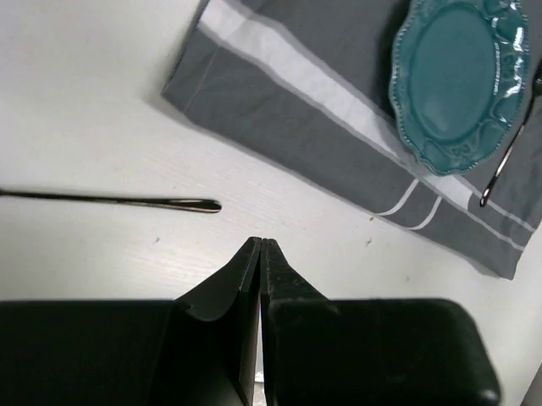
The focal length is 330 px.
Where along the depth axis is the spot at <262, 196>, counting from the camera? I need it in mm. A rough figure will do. It's roughly 295 mm from the lens.
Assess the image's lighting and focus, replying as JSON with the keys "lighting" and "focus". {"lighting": "bright enough to see the objects clearly, with the gripper very dark", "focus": "slightly soft"}
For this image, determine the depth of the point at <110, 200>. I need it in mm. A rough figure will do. 244 mm or so.
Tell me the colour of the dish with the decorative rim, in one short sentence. The dish is teal.
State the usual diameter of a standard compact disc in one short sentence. A standard compact disc is 12 centimetres in diameter.
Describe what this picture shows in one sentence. A dark gripper reaches over a pale surface where a teal dish with a decorative rim rests on a striped grey and white cloth, with slim dark metallic utensils nearby.
